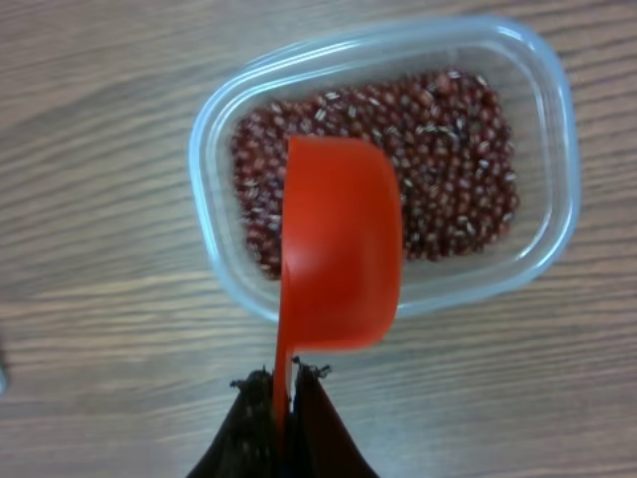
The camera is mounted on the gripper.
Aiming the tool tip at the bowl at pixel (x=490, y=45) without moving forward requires 8 cm to the right and 7 cm up.
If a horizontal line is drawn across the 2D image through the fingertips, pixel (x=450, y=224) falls above it.
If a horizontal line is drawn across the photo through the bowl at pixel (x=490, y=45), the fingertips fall below it.
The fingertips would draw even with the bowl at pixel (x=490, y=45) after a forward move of 13 cm.
